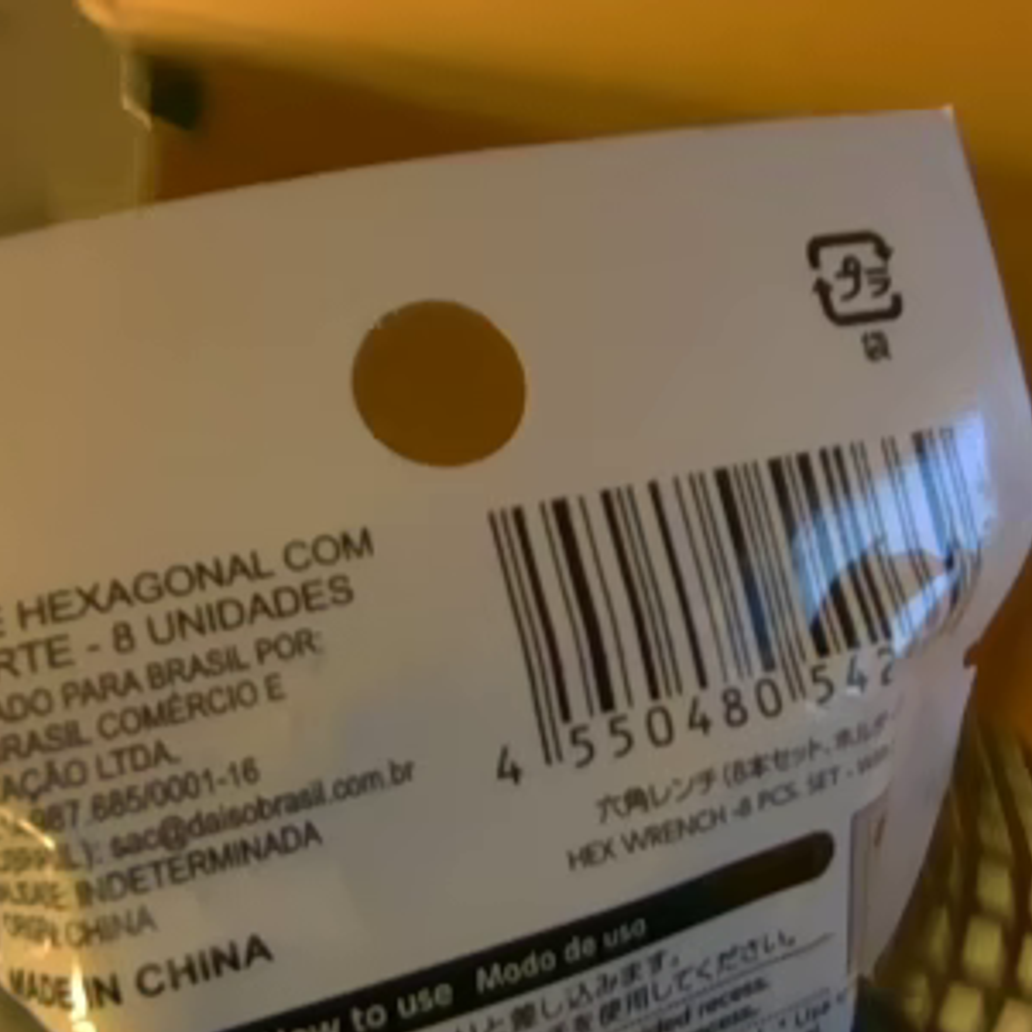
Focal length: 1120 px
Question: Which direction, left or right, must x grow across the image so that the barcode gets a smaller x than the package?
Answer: Left

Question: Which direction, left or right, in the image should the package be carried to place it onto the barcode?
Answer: Right

